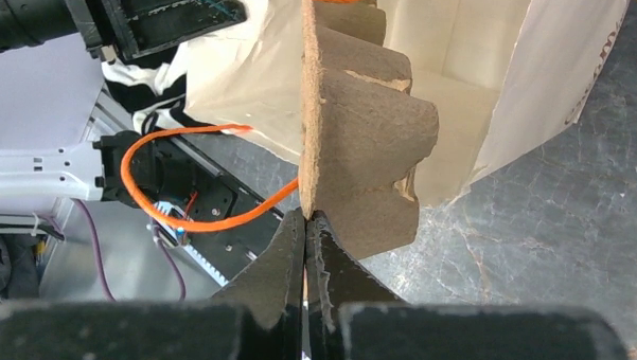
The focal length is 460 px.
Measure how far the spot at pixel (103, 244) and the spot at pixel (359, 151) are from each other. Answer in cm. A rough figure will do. ~75 centimeters
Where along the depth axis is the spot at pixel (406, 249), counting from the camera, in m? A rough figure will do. ~0.48 meters
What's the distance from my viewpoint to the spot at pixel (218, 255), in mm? ~624 millimeters
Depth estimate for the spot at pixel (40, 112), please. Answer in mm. ~776 millimeters
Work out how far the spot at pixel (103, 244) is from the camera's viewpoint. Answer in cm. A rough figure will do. ~77 centimeters
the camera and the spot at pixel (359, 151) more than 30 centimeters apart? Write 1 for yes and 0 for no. 0
